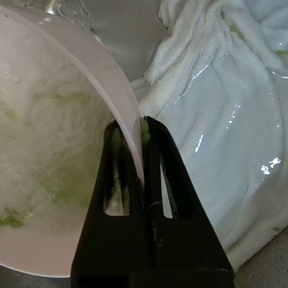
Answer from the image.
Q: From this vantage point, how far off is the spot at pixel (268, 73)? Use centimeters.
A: about 31.4 centimeters
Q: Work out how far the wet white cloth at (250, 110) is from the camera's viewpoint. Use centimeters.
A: about 32.6 centimeters
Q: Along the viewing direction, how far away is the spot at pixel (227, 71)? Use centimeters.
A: about 31.9 centimeters
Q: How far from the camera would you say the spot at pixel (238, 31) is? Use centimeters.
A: about 30.9 centimeters
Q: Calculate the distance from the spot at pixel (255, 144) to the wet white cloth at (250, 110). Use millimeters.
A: about 37 millimeters
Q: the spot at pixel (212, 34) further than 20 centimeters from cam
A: yes
